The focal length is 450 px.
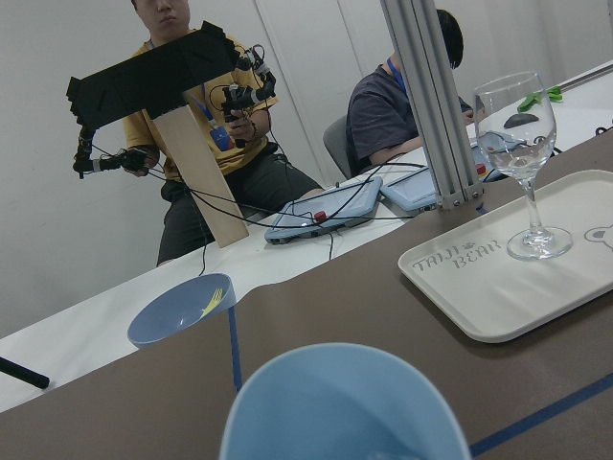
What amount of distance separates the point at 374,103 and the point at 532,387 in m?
1.31

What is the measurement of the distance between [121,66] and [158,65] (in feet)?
0.29

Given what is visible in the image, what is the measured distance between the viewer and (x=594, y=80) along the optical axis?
52.67 inches

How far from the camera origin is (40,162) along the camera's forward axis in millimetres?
2267

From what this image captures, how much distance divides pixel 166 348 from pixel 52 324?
2.620 ft

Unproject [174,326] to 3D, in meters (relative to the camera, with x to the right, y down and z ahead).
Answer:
(-0.247, 0.175, 0.832)

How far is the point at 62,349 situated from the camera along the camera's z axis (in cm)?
106.5

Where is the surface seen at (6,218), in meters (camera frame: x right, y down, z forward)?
(-1.563, -0.070, 2.307)

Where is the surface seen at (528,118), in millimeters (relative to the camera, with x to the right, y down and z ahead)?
(219, -113, 440)

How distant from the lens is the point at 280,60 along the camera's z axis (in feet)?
7.86

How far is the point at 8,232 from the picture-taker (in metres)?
2.33

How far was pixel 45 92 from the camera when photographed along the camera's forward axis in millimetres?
2179

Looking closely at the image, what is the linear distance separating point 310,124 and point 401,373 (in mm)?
2428

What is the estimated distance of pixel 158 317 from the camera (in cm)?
83.1

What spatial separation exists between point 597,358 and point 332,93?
233.3 cm

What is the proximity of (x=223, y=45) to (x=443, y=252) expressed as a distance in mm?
830

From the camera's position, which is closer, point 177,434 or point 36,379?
point 177,434

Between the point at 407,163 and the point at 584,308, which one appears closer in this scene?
the point at 584,308

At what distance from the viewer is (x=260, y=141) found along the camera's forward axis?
5.537ft

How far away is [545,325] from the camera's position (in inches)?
16.21

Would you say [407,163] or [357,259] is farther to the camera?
[407,163]

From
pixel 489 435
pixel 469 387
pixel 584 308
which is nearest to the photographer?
pixel 489 435

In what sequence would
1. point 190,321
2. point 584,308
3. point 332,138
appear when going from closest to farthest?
point 584,308 < point 190,321 < point 332,138
